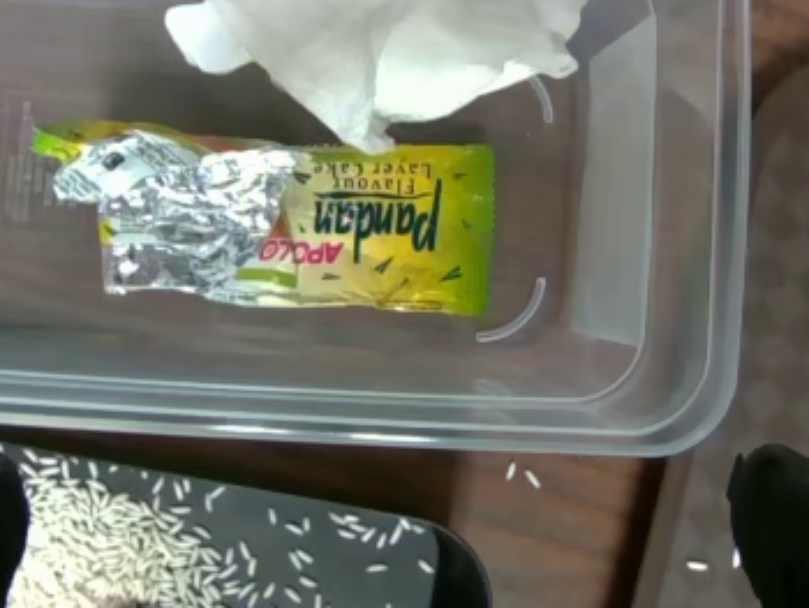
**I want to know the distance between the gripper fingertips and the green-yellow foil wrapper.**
approx. 148 mm

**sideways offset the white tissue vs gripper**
right by 2 mm

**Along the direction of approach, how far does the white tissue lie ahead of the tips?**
approx. 137 mm

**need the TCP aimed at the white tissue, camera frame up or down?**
up

